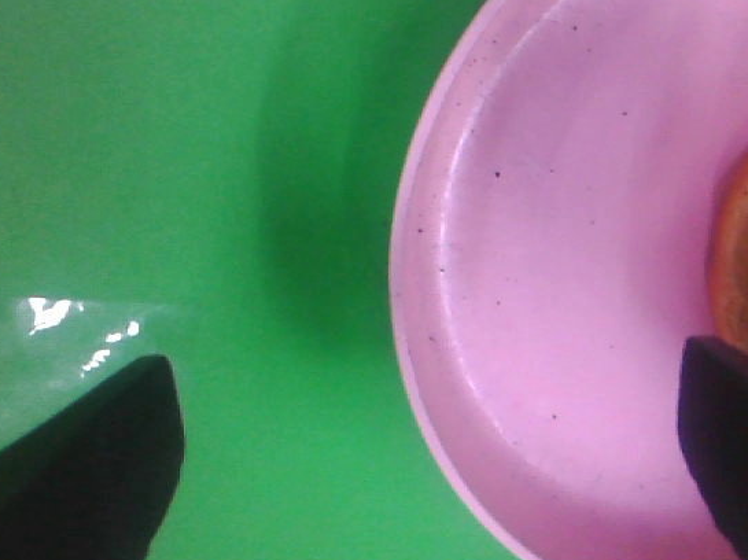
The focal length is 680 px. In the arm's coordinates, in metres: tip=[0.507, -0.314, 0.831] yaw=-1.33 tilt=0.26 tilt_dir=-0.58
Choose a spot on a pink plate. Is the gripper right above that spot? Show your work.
Pink plate: pixel (648, 40)
Spot straight below the gripper: (363, 278)
Gap right in the picture ≈ 0.073 m
Gap up in the picture ≈ 0.066 m
Picture right, in the arm's axes = (cos(yaw), sin(yaw)) = (cos(-1.33), sin(-1.33)) = (0.238, -0.971)
Picture up, in the arm's axes = (-sin(yaw), cos(yaw)) = (0.971, 0.238)
Move = gap right * picture right + gap up * picture up = 0.073 * (0.238, -0.971) + 0.066 * (0.971, 0.238) = (0.081, -0.055) m
New position = tip + move = (0.507, -0.314) + (0.081, -0.055) = (0.588, -0.369) m
Distance to move = sqrt(0.081^2 + (-0.055)^2) = 0.098 m
Lined up (within 0.02 m)? 0.098 >= 0.02, so no
